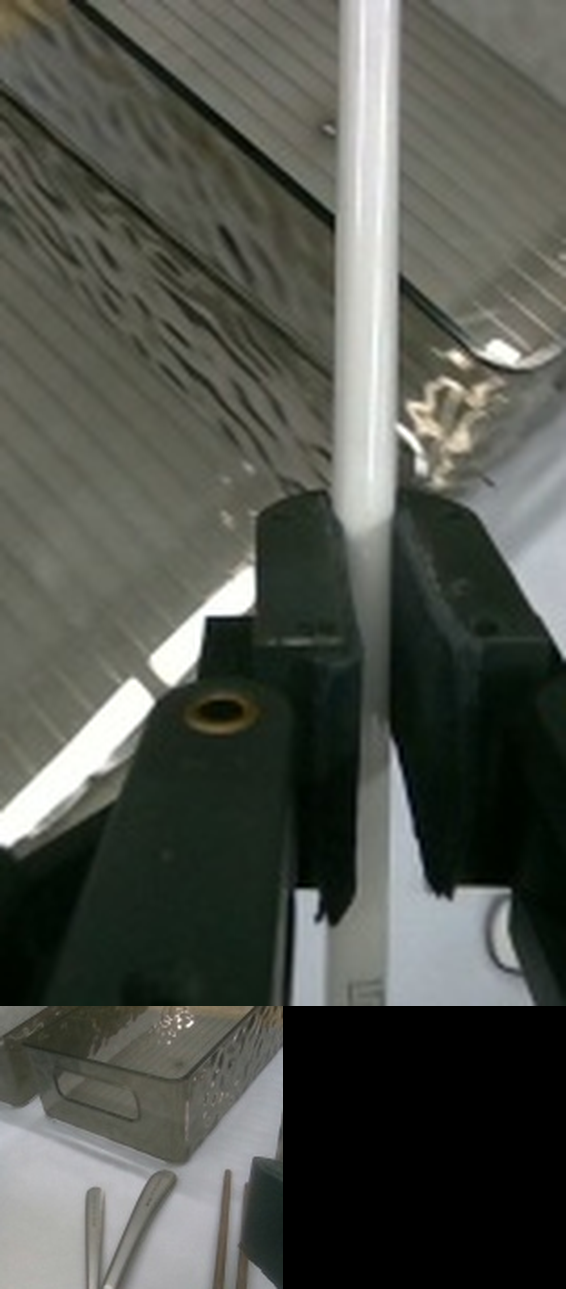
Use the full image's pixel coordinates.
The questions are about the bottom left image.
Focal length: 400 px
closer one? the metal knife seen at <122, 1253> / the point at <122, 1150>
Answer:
metal knife seen at <122, 1253>
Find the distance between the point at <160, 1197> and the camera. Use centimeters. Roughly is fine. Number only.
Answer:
28
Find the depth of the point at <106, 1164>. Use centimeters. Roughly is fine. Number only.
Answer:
31
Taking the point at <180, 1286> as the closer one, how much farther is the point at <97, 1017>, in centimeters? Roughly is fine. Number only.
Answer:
16
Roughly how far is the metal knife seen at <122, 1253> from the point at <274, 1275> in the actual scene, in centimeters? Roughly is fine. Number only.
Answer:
16
